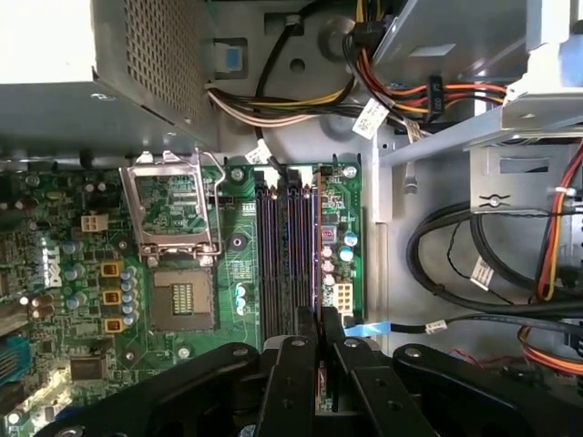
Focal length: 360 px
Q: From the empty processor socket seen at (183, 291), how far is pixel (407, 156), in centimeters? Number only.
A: 16.0
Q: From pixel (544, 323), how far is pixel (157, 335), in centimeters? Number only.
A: 24.0
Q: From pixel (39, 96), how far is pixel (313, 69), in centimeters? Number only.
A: 17.2
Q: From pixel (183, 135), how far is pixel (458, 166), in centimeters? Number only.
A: 18.0
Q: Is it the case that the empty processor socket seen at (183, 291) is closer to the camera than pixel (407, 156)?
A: no
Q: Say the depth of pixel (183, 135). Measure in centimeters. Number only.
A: 16.7
